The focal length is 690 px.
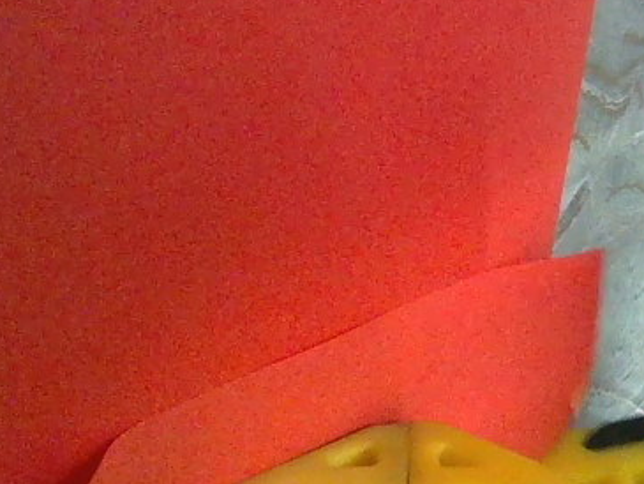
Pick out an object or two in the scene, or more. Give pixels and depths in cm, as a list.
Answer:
- paper [209, 96]: 5.8 cm

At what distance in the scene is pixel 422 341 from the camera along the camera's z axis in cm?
9.2

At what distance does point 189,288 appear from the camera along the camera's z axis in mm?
63

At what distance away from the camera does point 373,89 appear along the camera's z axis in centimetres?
7.1

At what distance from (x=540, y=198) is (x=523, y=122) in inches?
0.65

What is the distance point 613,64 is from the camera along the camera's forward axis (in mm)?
118

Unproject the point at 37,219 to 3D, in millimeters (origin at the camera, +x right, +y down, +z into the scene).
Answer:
(-20, -2, 51)

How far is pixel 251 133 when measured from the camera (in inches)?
2.44

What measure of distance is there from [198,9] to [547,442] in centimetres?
10.2

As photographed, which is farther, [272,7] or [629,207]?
[629,207]

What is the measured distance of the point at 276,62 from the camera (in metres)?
0.061

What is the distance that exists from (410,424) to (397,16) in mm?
51

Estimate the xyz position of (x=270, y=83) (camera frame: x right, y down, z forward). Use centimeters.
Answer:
(-0.4, -1.4, 6.2)

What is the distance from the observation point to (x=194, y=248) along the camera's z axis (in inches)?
2.45

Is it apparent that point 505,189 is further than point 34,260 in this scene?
Yes

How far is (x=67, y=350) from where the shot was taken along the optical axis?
0.186ft

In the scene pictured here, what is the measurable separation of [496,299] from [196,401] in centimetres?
5.1

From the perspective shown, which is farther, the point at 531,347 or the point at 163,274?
the point at 531,347
